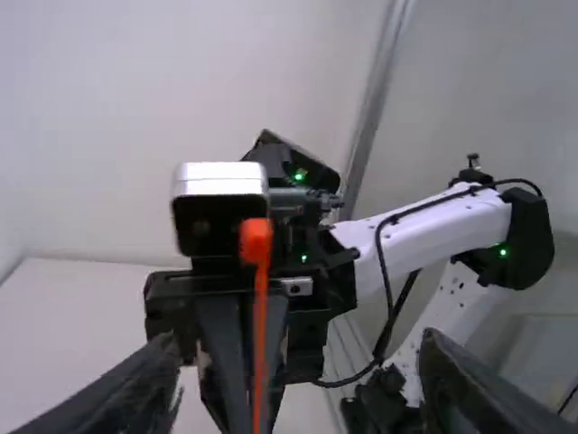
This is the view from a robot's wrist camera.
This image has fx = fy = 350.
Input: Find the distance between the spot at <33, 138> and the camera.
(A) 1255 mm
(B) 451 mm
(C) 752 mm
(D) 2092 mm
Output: C
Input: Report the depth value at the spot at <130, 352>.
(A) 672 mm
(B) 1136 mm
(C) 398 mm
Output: A
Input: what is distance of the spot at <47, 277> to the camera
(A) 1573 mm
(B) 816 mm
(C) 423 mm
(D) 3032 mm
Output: B
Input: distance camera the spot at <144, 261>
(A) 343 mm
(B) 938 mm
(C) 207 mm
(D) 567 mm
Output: B
